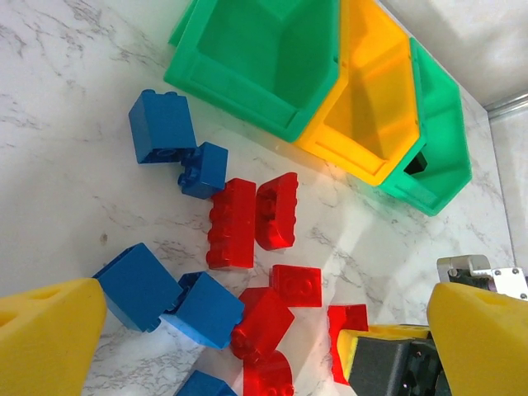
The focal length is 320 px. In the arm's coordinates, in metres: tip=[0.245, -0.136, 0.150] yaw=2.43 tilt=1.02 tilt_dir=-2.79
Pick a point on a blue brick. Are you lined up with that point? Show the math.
Blue brick: pixel (140, 289)
Going straight down, the gripper lands at: (142, 298)
Offset right in the picture ~ -0.002 m
Offset up in the picture ~ 0.005 m
Picture right, in the arm's axes = (cos(yaw), sin(yaw)) = (cos(2.43), sin(2.43)) = (-0.757, 0.653)
Picture up, in the arm's axes = (-sin(yaw), cos(yaw)) = (-0.653, -0.757)
Move = offset right * picture right + offset up * picture up = -0.002 * (-0.757, 0.653) + 0.005 * (-0.653, -0.757) = (-0.002, -0.005) m
New position = tip + move = (0.245, -0.136) + (-0.002, -0.005) = (0.243, -0.141) m
Distance to move = sqrt((-0.002)**2 + (-0.005)**2) = 0.005 m
Lined up (within 0.02 m)? 0.005 < 0.02, so yes
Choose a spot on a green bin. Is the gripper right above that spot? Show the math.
Green bin: pixel (257, 58)
Going straight down, the gripper lands at: (142, 298)
Offset right in the picture ~ 0.092 m
Offset up in the picture ~ 0.233 m
Picture right, in the arm's axes = (cos(yaw), sin(yaw)) = (cos(2.43), sin(2.43)) = (-0.757, 0.653)
Picture up, in the arm's axes = (-sin(yaw), cos(yaw)) = (-0.653, -0.757)
Move = offset right * picture right + offset up * picture up = 0.092 * (-0.757, 0.653) + 0.233 * (-0.653, -0.757) = (-0.222, -0.116) m
New position = tip + move = (0.245, -0.136) + (-0.222, -0.116) = (0.023, -0.252) m
Distance to move = sqrt((-0.222)**2 + (-0.116)**2) = 0.250 m
Lined up (within 0.02 m)? 0.250 >= 0.02, so no
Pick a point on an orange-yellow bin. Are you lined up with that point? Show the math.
Orange-yellow bin: pixel (364, 128)
Going straight down, the gripper lands at: (142, 298)
Offset right in the picture ~ 0.234 m
Offset up in the picture ~ 0.197 m
Picture right, in the arm's axes = (cos(yaw), sin(yaw)) = (cos(2.43), sin(2.43)) = (-0.757, 0.653)
Picture up, in the arm's axes = (-sin(yaw), cos(yaw)) = (-0.653, -0.757)
Move = offset right * picture right + offset up * picture up = 0.234 * (-0.757, 0.653) + 0.197 * (-0.653, -0.757) = (-0.306, 0.004) m
New position = tip + move = (0.245, -0.136) + (-0.306, 0.004) = (-0.061, -0.132) m
Distance to move = sqrt((-0.306)**2 + 0.004**2) = 0.306 m
Lined up (within 0.02 m)? 0.306 >= 0.02, so no
